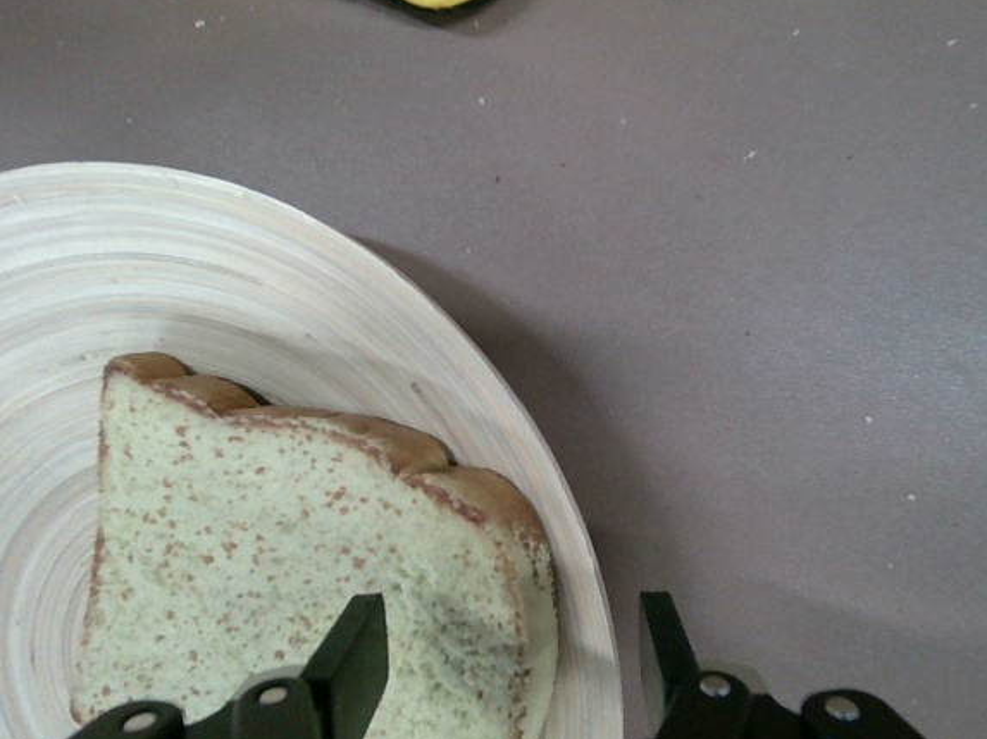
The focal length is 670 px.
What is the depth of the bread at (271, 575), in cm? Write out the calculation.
Real size ≈ 12.8 cm
Endpoints: (98, 532), (555, 648)
Size in pixels = √((555 - 98)² + (648 - 532)²) = 471 px
Distance = focal length · real size / size in pixels = 670 · 12.8 / 471 = 18.2 cm
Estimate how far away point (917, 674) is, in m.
0.19
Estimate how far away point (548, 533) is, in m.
0.17
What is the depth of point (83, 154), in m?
0.23
